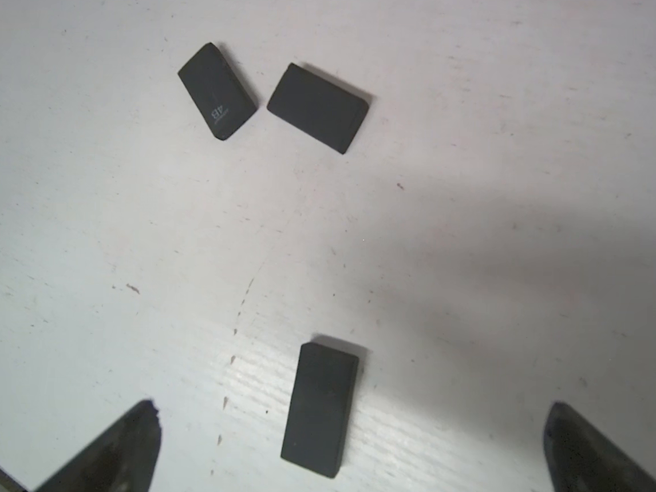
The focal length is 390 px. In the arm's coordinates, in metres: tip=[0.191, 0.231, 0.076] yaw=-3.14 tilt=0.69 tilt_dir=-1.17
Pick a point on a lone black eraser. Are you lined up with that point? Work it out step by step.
Lone black eraser: pixel (320, 412)
Going straight down, the gripper lands at: (398, 362)
Gap right in the picture ≈ -0.031 m
Gap up in the picture ≈ -0.019 m
Picture right, in the arm's axes = (cos(yaw), sin(yaw)) = (cos(-3.14), sin(-3.14)) = (-1.000, -0.002)
Picture up, in the arm's axes = (-sin(yaw), cos(yaw)) = (0.002, -1.000)
Move = gap right · picture right + gap up · picture up = -0.031 · (-1.000, -0.002) + (-0.019) · (0.002, -1.000) = (0.031, 0.019) m
Target = tip + move = (0.191, 0.231) + (0.031, 0.019) = (0.222, 0.250) m
Distance to move = √(0.031² + 0.019²) = 0.036 m
Lined up (within 0.02 m)? 0.036 ≥ 0.02, so no
